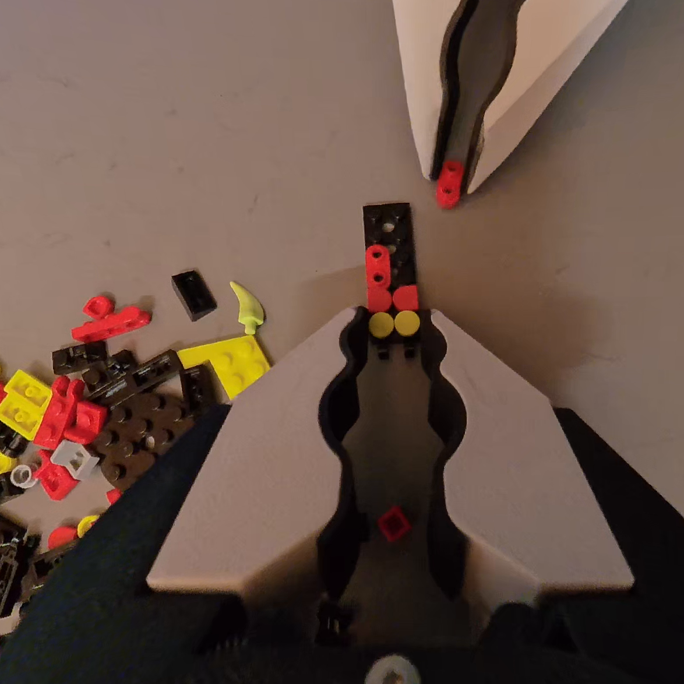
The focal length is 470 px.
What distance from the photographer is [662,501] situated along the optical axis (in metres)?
0.068

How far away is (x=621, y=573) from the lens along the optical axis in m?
0.059

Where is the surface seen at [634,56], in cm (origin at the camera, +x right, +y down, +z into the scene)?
(10.7, -10.3, 16.4)

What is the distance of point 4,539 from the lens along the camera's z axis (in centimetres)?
15.4

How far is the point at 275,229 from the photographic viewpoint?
171 millimetres

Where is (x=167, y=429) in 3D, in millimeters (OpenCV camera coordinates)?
(-53, 28, 155)

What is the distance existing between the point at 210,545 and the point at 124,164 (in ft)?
0.526

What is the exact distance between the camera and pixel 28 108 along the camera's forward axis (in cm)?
20.0

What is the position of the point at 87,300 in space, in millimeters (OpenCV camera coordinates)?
(-85, -13, 176)

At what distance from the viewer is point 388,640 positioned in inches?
5.17

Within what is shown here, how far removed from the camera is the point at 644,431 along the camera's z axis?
132mm

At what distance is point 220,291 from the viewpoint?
0.168 meters

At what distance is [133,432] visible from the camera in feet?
0.519
